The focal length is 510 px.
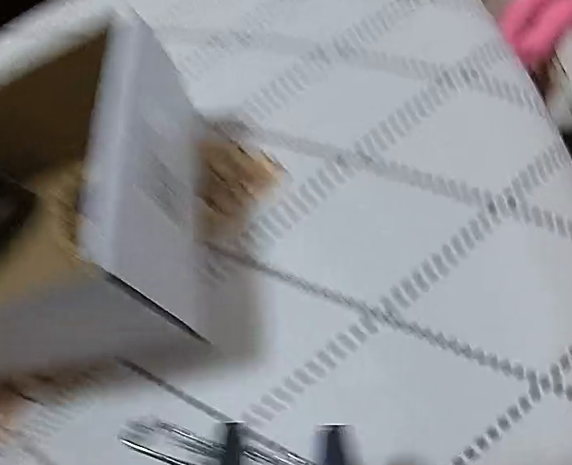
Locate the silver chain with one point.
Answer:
(186,443)

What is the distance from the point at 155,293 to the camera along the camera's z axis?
0.154 meters

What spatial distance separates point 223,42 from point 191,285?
15.1 cm

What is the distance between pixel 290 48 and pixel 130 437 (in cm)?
19.8

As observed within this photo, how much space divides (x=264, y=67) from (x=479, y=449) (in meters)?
0.199

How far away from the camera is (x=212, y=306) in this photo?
19.3 cm

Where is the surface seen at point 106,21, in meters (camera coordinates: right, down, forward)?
(-0.072, -0.089, 0.187)

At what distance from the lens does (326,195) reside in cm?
20.2

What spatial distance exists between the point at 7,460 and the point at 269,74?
0.729ft

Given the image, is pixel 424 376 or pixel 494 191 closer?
pixel 424 376

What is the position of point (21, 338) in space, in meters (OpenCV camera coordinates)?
(-0.094, 0.035, 0.159)

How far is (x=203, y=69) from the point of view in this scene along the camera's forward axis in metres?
0.260

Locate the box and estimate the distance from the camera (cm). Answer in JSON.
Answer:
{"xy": [23, 313], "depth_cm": 14.0}

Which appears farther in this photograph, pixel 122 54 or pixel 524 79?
pixel 524 79

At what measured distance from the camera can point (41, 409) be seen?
7.63 inches

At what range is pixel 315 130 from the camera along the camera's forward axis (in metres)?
0.219

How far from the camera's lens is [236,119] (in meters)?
0.235

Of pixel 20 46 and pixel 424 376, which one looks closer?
pixel 424 376

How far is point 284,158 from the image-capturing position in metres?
0.216
